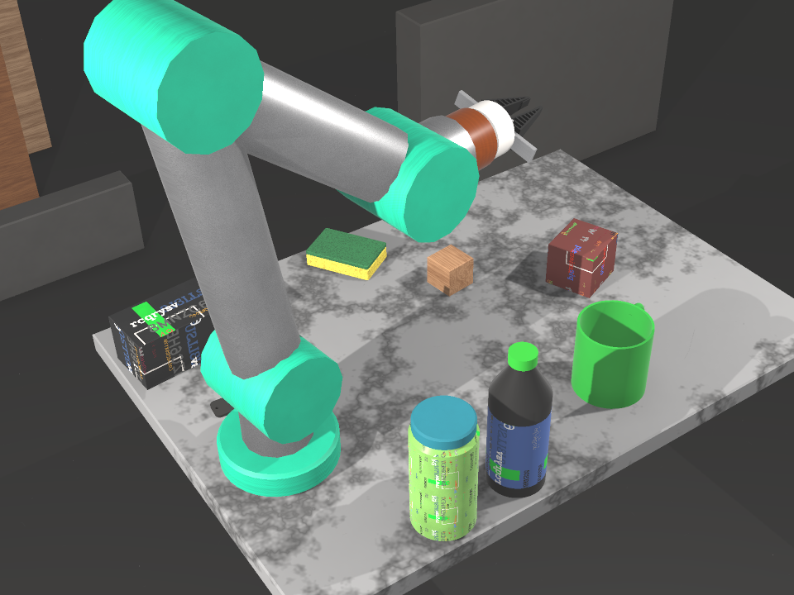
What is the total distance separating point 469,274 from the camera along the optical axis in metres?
1.508

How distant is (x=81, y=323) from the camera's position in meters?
2.872

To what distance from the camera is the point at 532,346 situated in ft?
3.755

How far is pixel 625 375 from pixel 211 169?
22.32 inches

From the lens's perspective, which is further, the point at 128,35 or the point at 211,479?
the point at 211,479

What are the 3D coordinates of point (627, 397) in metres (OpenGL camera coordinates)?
(0.267, -0.117, -1.322)

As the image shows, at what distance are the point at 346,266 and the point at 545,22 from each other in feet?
5.675

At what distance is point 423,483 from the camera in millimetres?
1130

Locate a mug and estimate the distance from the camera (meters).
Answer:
(609, 365), 1.289 meters

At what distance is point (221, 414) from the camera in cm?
133.0

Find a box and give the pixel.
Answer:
[163,334]

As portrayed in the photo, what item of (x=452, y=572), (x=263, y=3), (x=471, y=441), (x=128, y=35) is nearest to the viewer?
(x=128, y=35)

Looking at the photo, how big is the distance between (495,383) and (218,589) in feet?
4.074

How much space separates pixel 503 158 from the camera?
3.225 m

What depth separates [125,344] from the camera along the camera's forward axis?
136.6cm

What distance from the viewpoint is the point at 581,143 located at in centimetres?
338.6

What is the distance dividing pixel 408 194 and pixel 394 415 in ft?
1.093

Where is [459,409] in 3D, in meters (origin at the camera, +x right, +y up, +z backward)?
(0.061, -0.110, -1.119)
